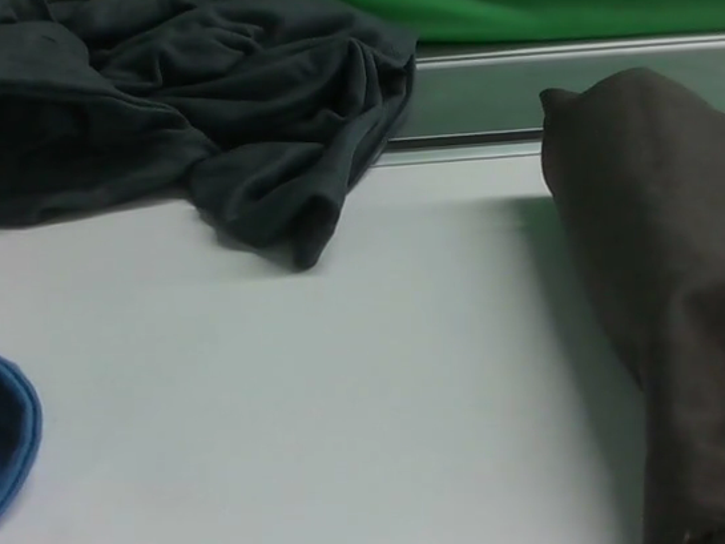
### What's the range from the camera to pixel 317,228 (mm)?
Estimated at 470 millimeters.

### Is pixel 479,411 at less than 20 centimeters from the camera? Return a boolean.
False

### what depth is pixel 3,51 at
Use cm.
Roughly 48.3 centimeters.

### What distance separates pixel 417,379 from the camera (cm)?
I'd estimate 40.6 centimeters.

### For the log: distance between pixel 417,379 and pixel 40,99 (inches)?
Roughly 7.6 inches.

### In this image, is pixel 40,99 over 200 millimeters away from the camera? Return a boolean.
True

